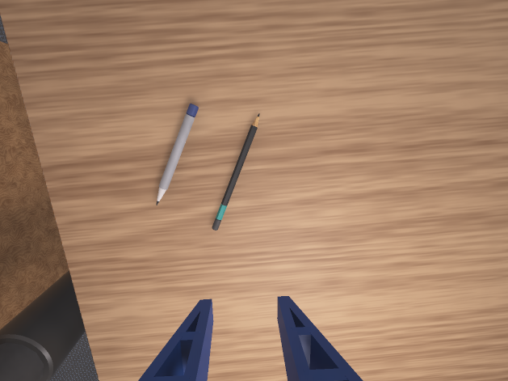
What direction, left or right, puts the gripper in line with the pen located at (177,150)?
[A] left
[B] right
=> [A] left
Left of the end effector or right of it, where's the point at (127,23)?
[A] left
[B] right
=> [A] left
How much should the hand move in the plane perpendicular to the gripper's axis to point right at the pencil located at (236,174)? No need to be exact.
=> 6 mm to the left, 17 mm up.
